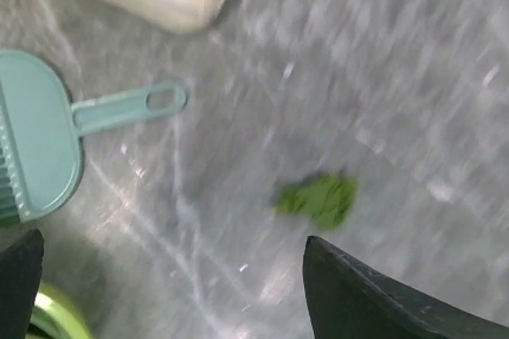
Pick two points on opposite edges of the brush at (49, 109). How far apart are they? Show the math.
Physical size ~ 10.1 cm
Endpoints: (35, 55), (71, 195)
Apparent size = sqrt((71 - 35)**2 + (195 - 55)**2) = 145 px
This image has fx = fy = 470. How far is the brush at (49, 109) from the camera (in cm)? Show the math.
Depth = focal length * physical size / apparent size = 470 * 10.1 / 145 = 32.7 cm
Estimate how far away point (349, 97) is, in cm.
32.6
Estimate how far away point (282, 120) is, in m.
0.327
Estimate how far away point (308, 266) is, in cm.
13.8
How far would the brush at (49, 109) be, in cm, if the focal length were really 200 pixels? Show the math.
Depth = focal length * physical size / apparent size = 200 * 10.1 / 145 = 13.9 cm
